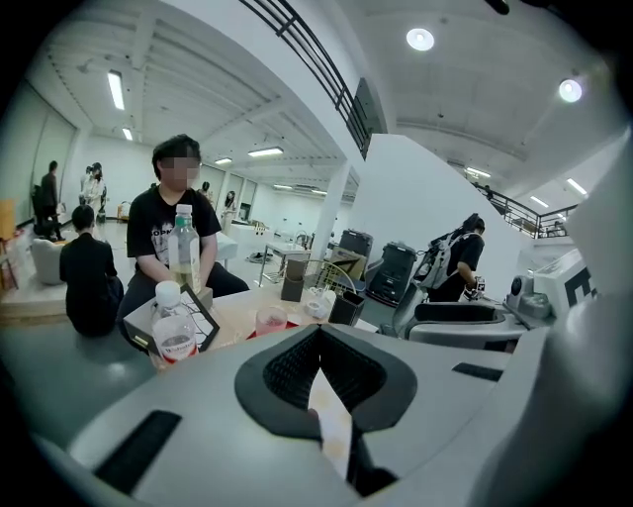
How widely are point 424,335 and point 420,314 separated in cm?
9.1

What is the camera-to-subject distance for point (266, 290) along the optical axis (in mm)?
614

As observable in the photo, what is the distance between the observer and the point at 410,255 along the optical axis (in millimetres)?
2158

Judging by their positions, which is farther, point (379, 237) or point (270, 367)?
point (379, 237)

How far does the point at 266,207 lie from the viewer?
544.5 cm

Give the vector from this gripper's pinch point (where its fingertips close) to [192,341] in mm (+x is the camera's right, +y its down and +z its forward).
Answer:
(-188, 74, 48)

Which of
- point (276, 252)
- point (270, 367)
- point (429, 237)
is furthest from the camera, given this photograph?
point (429, 237)

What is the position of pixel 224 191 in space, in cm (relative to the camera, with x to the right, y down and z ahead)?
(-312.7, -203.8, 431.6)

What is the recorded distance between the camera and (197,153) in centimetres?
49.7

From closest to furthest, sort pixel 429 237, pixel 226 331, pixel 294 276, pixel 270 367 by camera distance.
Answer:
1. pixel 270 367
2. pixel 226 331
3. pixel 294 276
4. pixel 429 237

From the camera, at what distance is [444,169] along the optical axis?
2.312 m

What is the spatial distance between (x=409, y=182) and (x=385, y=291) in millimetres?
2257

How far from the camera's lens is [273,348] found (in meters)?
0.068

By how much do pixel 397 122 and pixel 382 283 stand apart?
5.381 m

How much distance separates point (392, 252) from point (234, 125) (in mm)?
3658

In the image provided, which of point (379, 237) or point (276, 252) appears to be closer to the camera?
point (276, 252)

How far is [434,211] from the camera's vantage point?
2.440 metres

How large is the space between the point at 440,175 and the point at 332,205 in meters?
2.373

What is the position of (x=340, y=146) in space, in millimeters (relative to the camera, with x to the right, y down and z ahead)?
(393, -1829, 2235)

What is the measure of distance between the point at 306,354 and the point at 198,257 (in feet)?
1.343

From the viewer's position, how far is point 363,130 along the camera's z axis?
9.822 ft

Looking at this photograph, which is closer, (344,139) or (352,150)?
(344,139)

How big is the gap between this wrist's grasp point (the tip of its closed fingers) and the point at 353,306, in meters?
0.389

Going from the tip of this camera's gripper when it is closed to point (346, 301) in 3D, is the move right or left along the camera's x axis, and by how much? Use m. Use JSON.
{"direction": "right", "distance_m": 0.089}

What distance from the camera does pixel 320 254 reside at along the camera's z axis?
2.825 m

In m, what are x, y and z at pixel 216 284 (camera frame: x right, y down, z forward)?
(-0.531, 0.168, 0.685)

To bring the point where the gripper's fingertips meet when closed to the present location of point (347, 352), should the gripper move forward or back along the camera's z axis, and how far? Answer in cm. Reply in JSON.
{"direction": "back", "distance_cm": 4.0}
